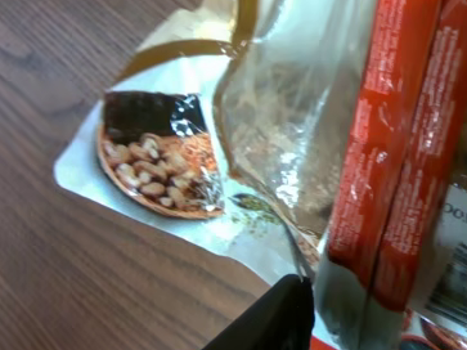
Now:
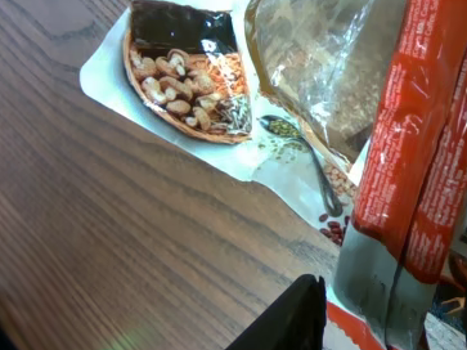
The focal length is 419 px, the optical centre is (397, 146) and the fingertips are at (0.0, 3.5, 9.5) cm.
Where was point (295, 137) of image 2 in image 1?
[267, 209]
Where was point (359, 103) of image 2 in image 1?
[322, 183]
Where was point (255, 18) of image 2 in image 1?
[222, 103]
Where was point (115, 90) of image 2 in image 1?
[91, 179]
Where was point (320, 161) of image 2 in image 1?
[292, 232]
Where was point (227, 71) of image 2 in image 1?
[199, 149]
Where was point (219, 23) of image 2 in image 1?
[189, 106]
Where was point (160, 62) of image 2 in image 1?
[133, 148]
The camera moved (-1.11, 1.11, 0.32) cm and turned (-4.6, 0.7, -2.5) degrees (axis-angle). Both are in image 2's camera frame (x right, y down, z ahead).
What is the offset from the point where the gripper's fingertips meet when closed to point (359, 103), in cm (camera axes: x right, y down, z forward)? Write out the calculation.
Same point in image 1: (322, 183)
Lens distortion: small
With the camera's turn undone = (322, 183) rotated by (4.6, -0.7, 2.5) degrees = (316, 146)
Shift in x = 316 - 359 = -43 px
Pixels from centre = 316 - 397 = -81 px
Depth = (focal length * move right - pixels from centre * move ahead) / shift = (419 * (-1.11) - (-81) * 0.32) / (-43) = (-465.09 - (-25.92)) / (-43) = -439.17 / (-43) = 10.2 cm
Right of the camera = (x - centre x) * depth / focal length = (359 - 397) * 10.2 / 419 = -0.9 cm
Down from the camera = (y - centre y) * depth / focal length = (103 - 146) * 10.2 / 419 = -1.0 cm
Offset = (right, down, depth) - fingertips = (-0.9, -1.0, 10.2) - (0.0, 3.5, 9.5) = (-0.9, -4.5, 0.7) cm
Would the fingertips close on that exact spot? no
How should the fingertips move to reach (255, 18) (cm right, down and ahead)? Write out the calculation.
Same point in image 1: (222, 103)
Lens distortion: small
With the camera's turn undone = (222, 103) rotated by (4.6, -0.7, 2.5) degrees = (217, 60)
Shift in y = 60 - 18 = 42 px
Pixels from centre = 60 - 146 = -86 px
Depth = (focal length * move down - pixels from centre * move ahead) / shift = (419 * 1.11 - (-86) * 0.32) / 42 = (465.09 - (-27.52)) / 42 = 492.61 / 42 = 11.7 cm
Right of the camera = (x - centre x) * depth / focal length = (255 - 397) * 11.7 / 419 = -4.0 cm
Down from the camera = (y - centre y) * depth / focal length = (18 - 146) * 11.7 / 419 = -3.6 cm
Offset = (right, down, depth) - fingertips = (-4.0, -3.6, 11.7) - (0.0, 3.5, 9.5) = (-4.0, -7.1, 2.2) cm
Would the fingertips close on that exact spot? no
